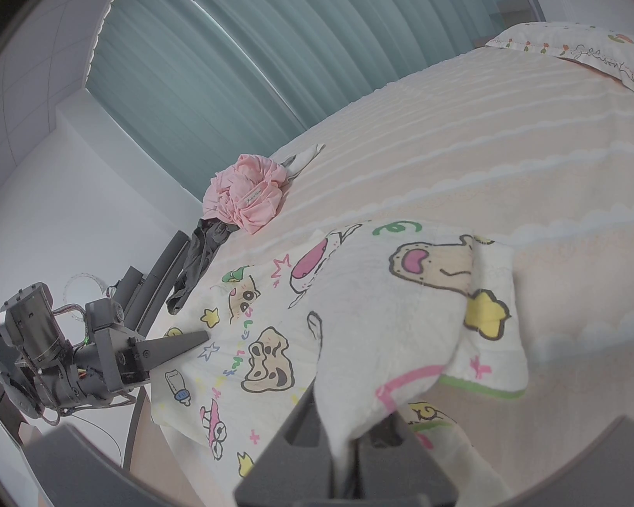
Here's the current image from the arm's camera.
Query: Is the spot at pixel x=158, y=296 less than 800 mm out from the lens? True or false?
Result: False
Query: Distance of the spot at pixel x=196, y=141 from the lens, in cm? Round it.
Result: 167 cm
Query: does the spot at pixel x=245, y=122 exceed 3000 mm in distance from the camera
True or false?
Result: False
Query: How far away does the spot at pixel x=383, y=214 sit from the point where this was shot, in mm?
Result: 202 mm
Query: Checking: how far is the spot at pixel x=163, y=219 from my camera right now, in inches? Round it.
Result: 79 in
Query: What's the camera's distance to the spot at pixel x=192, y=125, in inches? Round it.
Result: 60 in
